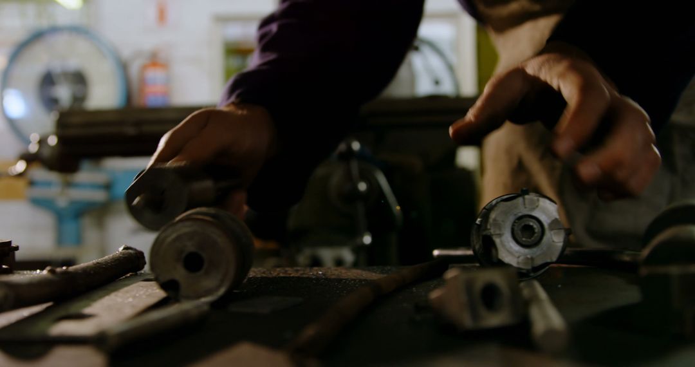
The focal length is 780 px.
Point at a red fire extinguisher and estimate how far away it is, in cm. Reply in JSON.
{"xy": [154, 83], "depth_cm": 458.3}
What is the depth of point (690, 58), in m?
1.551
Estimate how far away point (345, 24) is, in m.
1.770
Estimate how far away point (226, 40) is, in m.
4.680
